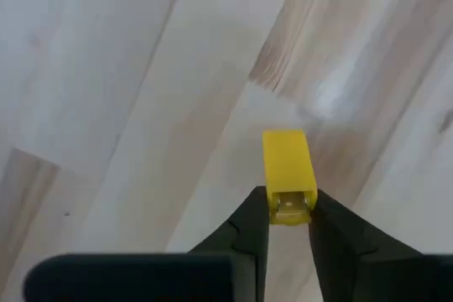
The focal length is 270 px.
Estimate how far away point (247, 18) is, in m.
0.127
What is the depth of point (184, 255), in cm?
3.6
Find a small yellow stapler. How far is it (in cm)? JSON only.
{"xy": [287, 174], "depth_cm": 9.9}
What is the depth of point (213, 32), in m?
0.127
